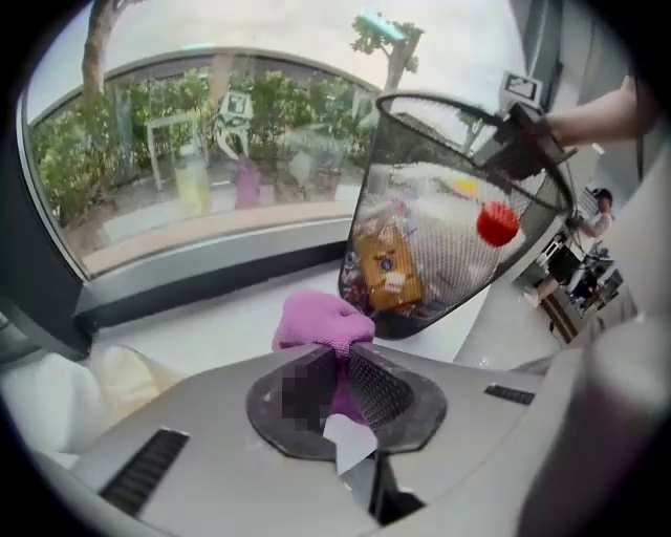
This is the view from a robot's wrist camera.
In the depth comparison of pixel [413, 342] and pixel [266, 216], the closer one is pixel [413, 342].
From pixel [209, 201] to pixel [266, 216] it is 10 centimeters.
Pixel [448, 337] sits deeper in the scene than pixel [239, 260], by 4 centimeters.
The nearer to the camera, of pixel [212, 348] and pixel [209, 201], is pixel [212, 348].
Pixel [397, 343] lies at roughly 21 centimeters from the camera.
